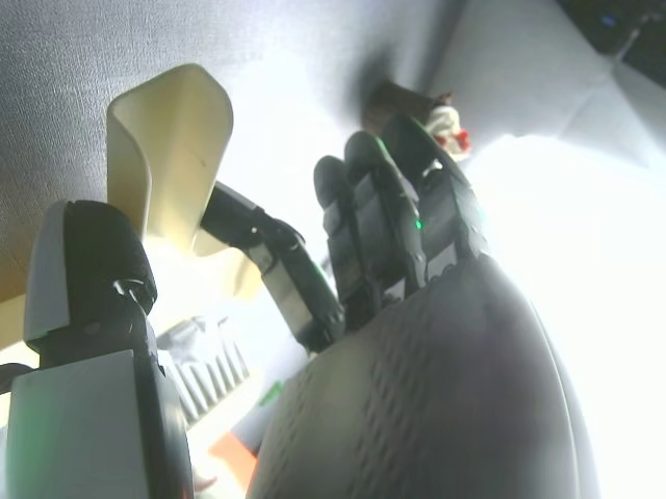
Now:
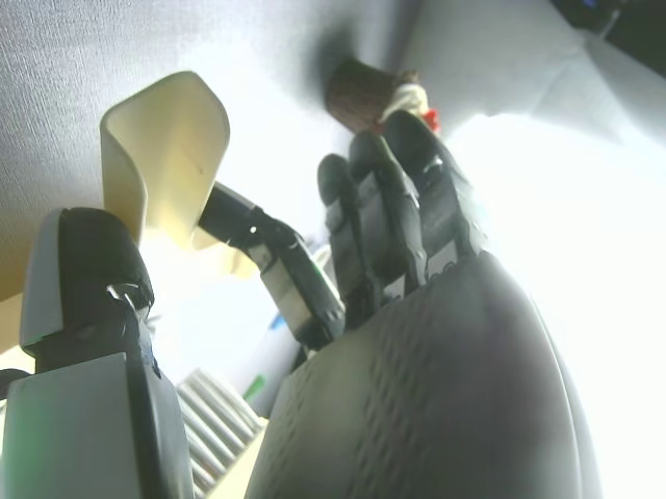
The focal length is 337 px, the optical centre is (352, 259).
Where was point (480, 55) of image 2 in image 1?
[509, 79]
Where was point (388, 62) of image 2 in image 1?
[421, 85]
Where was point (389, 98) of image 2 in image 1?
[425, 119]
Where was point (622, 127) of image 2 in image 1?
[648, 151]
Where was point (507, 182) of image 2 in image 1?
[532, 200]
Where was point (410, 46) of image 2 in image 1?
[441, 68]
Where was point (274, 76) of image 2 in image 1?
[321, 98]
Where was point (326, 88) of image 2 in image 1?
[364, 109]
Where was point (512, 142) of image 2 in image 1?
[538, 162]
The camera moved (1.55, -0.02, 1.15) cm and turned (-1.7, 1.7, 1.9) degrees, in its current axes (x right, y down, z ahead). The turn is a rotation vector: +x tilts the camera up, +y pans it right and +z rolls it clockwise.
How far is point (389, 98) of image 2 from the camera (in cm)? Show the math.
In image 1: (425, 119)
Lens distortion: small
Without the rotation = (425, 119) rotated by (1.7, -1.7, -1.9) degrees = (411, 106)
Disparity in x = 411 − 389 = 22 px
Pixels from centre = 411 − 352 = 59 px
Depth = (focal length × move right − pixels from centre × move ahead) ÷ disparity = (337 × 1.55 − 59 × 1.15) ÷ 22 = (522.35 − 67.85) ÷ 22 = 454.5 ÷ 22 = 20.7 cm
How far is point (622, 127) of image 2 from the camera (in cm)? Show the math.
In image 1: (648, 151)
Lens distortion: small
Without the rotation = (648, 151) rotated by (1.7, -1.7, -1.9) degrees = (630, 133)
Disparity in x = 630 − 622 = 8 px, too small to triangulate
Estimated depth ≈ 22.7 cm
